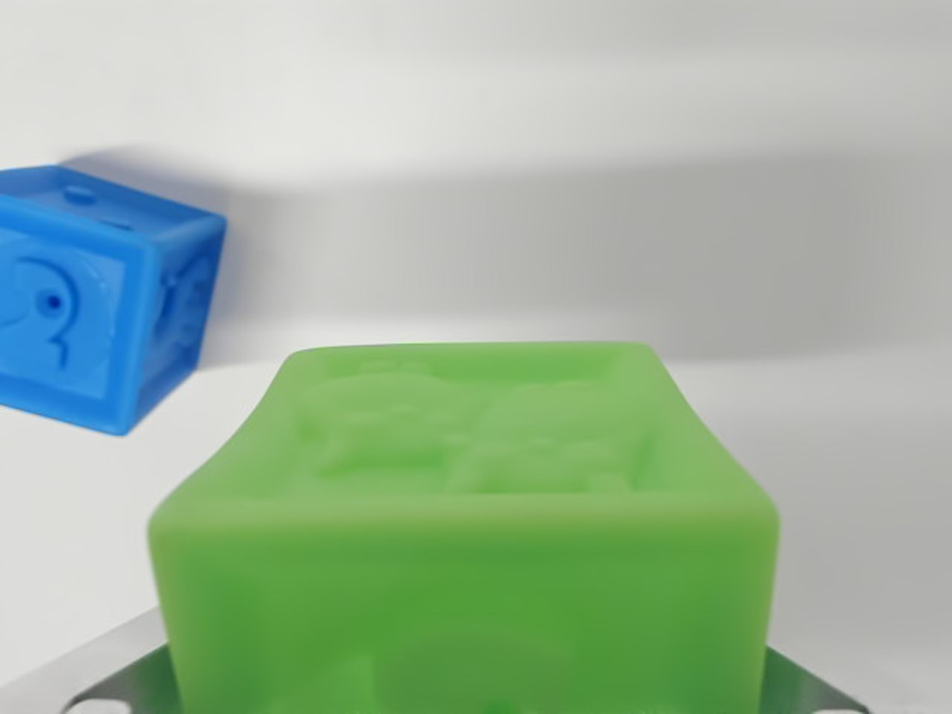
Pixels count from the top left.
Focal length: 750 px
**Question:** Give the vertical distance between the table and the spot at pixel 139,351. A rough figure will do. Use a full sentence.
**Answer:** The spot at pixel 139,351 is 5 cm above the table.

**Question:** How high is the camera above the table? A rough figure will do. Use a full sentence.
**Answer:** The lens's height over the table is 23 cm.

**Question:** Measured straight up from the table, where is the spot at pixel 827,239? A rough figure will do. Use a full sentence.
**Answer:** Measured up from the table, the spot at pixel 827,239 is at 0 cm.

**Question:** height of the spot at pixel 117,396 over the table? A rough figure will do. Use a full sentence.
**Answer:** The spot at pixel 117,396 is 5 cm above the table.

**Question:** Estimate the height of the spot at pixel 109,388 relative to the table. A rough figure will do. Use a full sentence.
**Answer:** The spot at pixel 109,388 is 5 cm above the table.

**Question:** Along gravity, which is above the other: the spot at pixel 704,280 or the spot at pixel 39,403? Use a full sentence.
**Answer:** The one that's higher is the spot at pixel 39,403.

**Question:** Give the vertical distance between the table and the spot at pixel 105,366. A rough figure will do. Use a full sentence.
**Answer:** Measured up from the table, the spot at pixel 105,366 is at 5 cm.

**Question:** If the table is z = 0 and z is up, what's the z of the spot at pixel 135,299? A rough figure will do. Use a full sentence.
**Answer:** Measured up from the table, the spot at pixel 135,299 is at 5 cm.

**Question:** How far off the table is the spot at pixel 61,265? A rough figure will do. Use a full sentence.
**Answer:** The spot at pixel 61,265 is 5 cm above the table.

